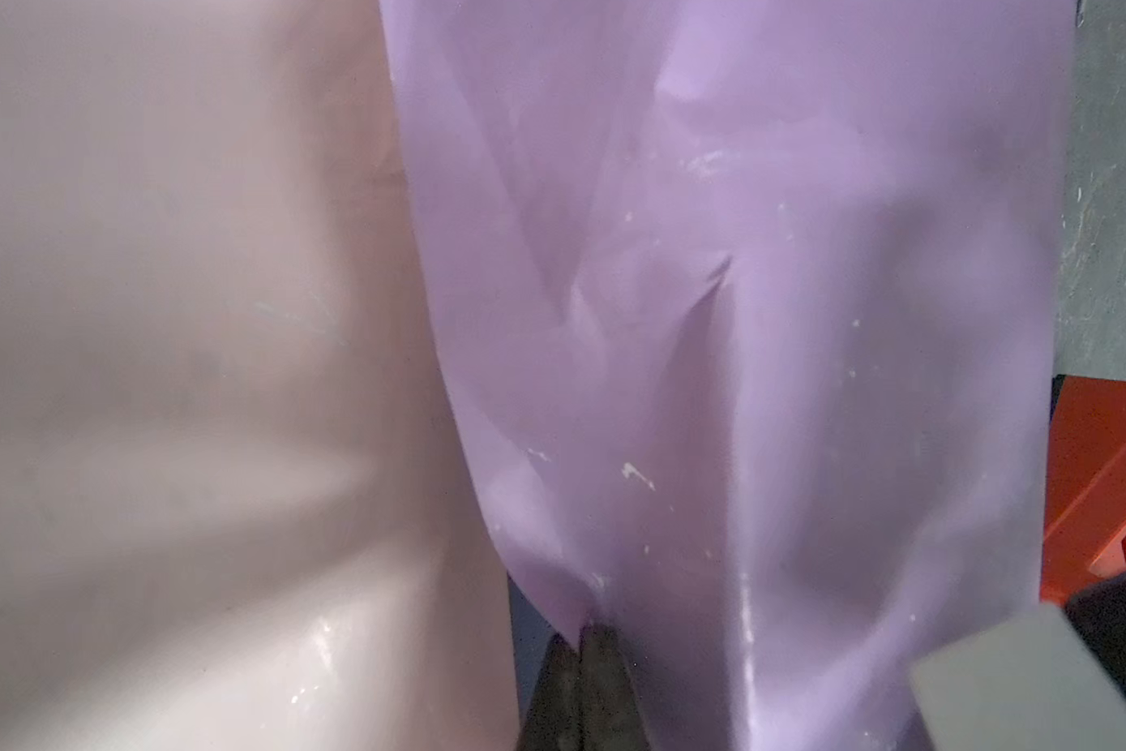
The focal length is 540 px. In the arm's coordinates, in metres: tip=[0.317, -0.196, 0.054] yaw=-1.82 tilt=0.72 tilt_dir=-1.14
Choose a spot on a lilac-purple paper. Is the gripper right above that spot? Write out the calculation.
Lilac-purple paper: pixel (733, 109)
Going straight down, the gripper lands at: (466, 573)
Error right in the image ≈ -0.002 m
Error up in the image ≈ 0.078 m
Image right, in the arm's axes = (cos(yaw), sin(yaw)) = (cos(-1.82), sin(-1.82)) = (-0.247, -0.969)
Image up, in the arm's axes = (-sin(yaw), cos(yaw)) = (0.969, -0.247)
Move = error right × image right + error up × image up = -0.002 × (-0.247, -0.969) + 0.078 × (0.969, -0.247) = (0.076, -0.017) m
New position = tip + move = (0.317, -0.196) + (0.076, -0.017) = (0.393, -0.213) m
Distance to move = √(0.076² + (-0.017)²) = 0.078 m
Lined up (within 0.02 m)? 0.078 ≥ 0.02, so no
